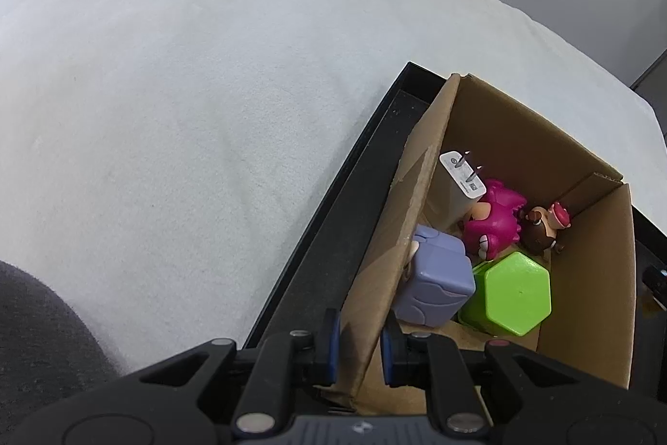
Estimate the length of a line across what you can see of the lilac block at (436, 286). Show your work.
True span ~ 5.4 cm
Edges: (425, 325), (452, 236)
Apparent span = sqrt((452 - 425)**2 + (325 - 236)**2) = 93 px
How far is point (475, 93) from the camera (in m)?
0.217
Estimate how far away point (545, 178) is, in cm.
24.8
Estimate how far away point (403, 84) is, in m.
0.309
